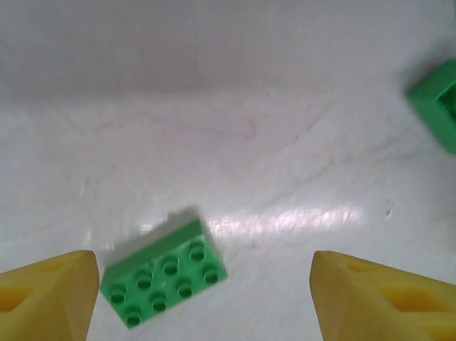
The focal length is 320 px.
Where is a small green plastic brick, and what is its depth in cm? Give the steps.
Pixel: (180, 264)
Edge pixels: (110, 303), (213, 247)
Size in the image = sqrt((213 - 110)^2 + (303 - 247)^2) = 117 px
Physical size: about 6.3 cm
Distance = focal length * physical size / size in the image = 320 * 6.3 / 117 = 17.2 cm
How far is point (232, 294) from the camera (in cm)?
20.2
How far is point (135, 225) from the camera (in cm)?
18.5
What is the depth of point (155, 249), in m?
0.181
